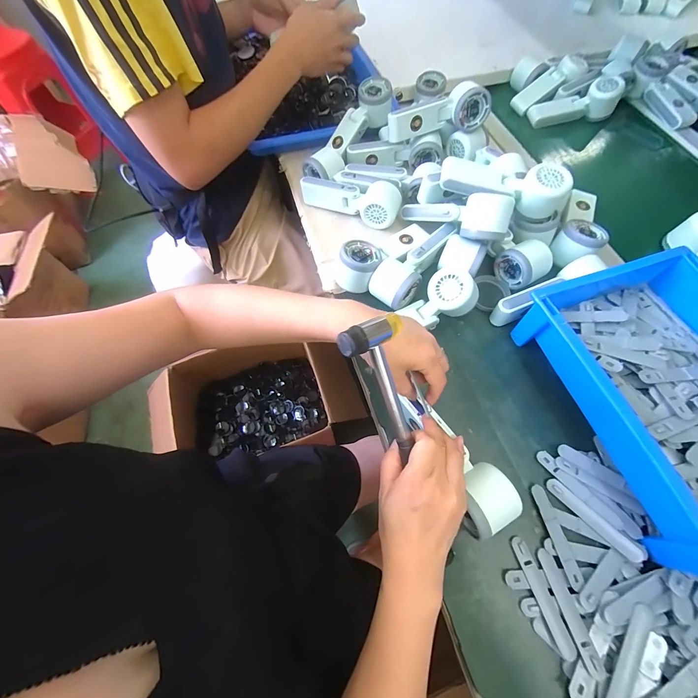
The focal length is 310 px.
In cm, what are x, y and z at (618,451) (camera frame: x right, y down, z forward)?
(30.9, 11.7, 35.4)

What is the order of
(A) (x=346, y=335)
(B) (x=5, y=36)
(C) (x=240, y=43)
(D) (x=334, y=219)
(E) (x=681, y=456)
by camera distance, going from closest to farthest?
1. (A) (x=346, y=335)
2. (E) (x=681, y=456)
3. (D) (x=334, y=219)
4. (C) (x=240, y=43)
5. (B) (x=5, y=36)

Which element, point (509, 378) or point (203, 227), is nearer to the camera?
point (509, 378)

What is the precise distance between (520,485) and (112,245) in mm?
1702

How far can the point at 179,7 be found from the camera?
0.409 meters

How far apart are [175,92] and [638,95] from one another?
0.880m

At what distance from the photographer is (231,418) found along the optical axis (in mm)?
954

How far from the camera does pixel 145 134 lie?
0.436 meters

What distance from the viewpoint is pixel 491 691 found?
27.5 cm

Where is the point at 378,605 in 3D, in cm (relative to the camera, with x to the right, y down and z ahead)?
(2.5, 21.5, 25.9)

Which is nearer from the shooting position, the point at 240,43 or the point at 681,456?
the point at 681,456

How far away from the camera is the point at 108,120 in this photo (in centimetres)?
48.9

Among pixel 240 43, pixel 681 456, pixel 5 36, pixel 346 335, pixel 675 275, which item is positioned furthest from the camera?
pixel 5 36

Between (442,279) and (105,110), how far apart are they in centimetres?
56.8

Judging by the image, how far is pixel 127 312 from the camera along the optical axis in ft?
0.942

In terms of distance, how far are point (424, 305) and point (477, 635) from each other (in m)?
0.358

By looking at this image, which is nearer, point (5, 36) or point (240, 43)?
point (240, 43)

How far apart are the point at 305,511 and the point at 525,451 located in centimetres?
29.9

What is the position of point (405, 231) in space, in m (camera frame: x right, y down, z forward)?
(0.088, -0.183, 0.479)

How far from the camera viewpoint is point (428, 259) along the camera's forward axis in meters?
0.447

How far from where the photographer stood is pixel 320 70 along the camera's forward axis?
0.525 metres

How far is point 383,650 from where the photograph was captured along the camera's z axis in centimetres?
24.3

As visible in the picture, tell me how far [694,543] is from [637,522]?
54 mm
